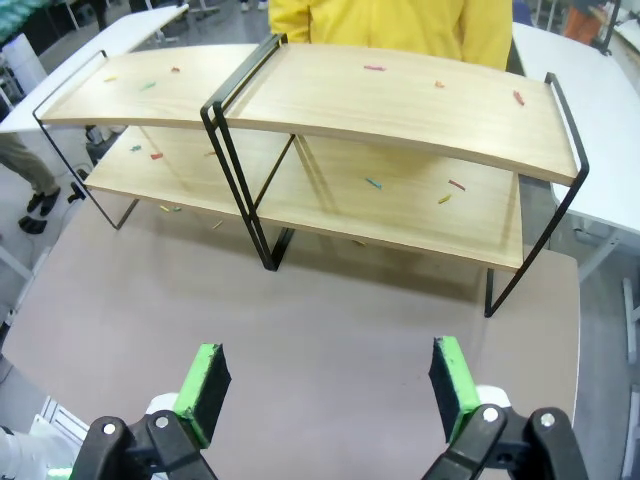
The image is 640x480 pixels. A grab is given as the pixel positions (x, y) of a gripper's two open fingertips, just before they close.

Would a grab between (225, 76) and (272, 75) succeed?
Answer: Yes

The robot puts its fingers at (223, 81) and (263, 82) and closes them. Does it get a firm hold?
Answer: Yes

